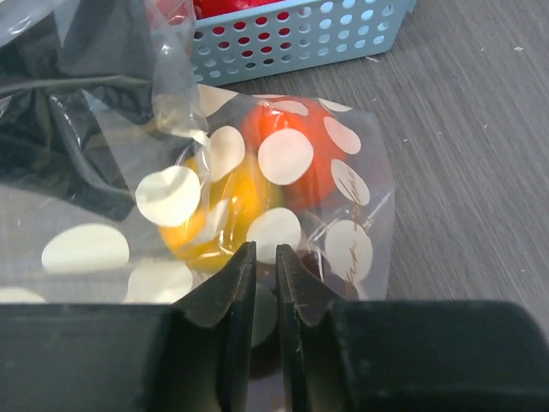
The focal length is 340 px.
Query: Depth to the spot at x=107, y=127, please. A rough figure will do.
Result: 141 mm.
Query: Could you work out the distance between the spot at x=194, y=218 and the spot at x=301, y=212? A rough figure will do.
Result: 49 mm.
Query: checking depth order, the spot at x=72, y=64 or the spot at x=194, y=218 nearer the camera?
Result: The spot at x=72, y=64.
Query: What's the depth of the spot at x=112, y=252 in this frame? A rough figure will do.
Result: 147 mm.
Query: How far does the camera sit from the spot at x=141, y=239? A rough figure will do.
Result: 148 mm.
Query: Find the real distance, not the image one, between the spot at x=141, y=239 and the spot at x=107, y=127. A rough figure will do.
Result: 50 mm.
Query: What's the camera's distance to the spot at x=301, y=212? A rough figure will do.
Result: 157 mm.
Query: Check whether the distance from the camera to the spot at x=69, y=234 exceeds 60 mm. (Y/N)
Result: Y.
